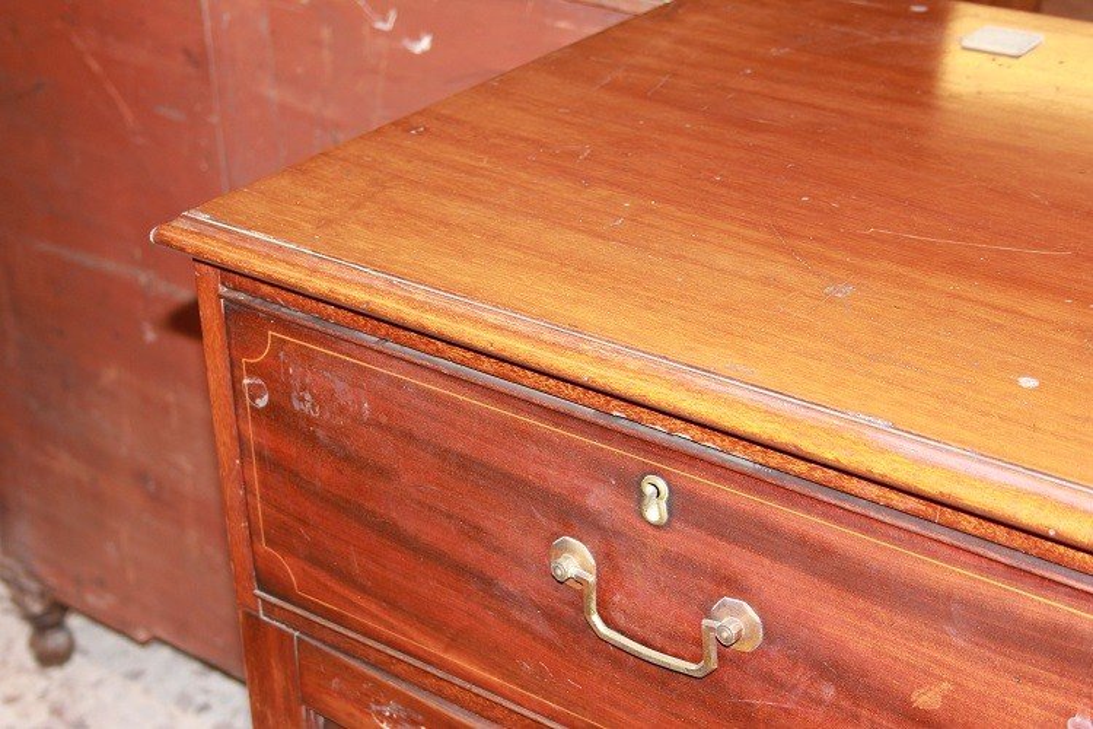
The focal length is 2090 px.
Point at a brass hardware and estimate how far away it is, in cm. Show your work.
Position in the image: (713, 627)
Opposite edges: (551, 572), (754, 649)
Size in the image = sqrt((754 - 551)**2 + (649 - 572)**2) = 217 px
Real size ~ 10.3 cm
Distance from the camera = focal length * real size / size in the image = 2090 * 10.3 / 217 = 99.2 cm
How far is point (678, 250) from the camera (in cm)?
102.4
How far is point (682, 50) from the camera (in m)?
1.281
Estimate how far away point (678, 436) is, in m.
0.962
